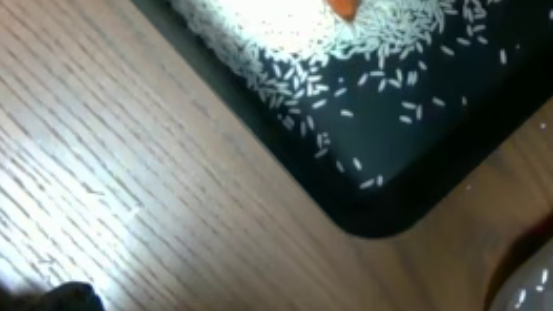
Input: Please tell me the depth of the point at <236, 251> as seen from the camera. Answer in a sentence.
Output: The range from the camera to the point at <236, 251> is 33.2 cm.
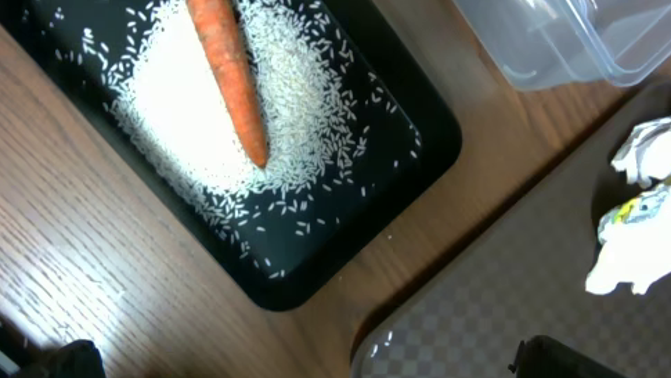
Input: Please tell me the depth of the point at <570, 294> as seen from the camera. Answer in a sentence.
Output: The range from the camera to the point at <570, 294> is 40.0 cm.
